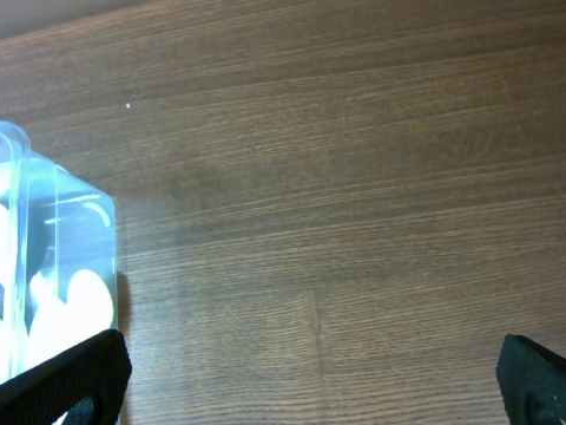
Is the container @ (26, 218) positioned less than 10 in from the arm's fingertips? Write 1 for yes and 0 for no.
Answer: 1
